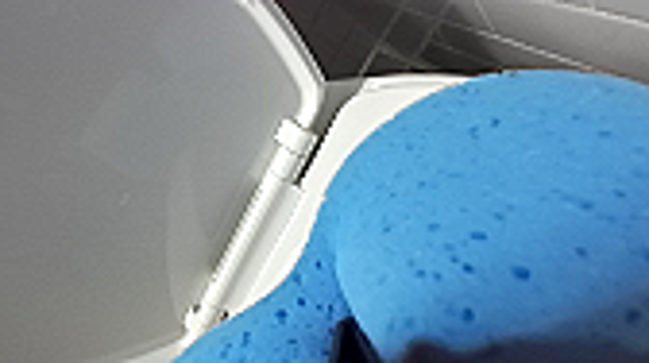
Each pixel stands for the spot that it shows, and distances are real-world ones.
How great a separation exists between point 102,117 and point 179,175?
0.061 meters

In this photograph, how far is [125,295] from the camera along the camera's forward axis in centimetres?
26.5

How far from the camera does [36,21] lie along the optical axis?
0.164 m

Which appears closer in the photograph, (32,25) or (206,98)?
(32,25)

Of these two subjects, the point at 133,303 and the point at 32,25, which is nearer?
the point at 32,25

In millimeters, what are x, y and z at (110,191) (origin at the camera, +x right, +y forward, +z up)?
(-137, 224, -4)

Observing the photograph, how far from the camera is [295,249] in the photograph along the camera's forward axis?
257 millimetres

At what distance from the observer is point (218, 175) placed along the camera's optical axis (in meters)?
0.254

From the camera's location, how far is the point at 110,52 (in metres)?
0.185

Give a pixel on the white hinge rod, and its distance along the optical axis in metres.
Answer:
(272, 183), 0.258 metres

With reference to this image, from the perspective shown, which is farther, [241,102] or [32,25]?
[241,102]

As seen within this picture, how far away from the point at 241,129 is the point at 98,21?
0.335 ft

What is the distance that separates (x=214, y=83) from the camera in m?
0.219

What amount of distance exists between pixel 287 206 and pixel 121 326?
17.0 centimetres

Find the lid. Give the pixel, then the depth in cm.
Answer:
(125, 167), 22.2 cm

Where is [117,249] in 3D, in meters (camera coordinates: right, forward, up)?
(-0.145, 0.246, -0.047)

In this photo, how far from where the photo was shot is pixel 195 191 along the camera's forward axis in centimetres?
25.2

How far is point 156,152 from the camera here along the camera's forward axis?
227 mm

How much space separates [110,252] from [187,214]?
60 millimetres
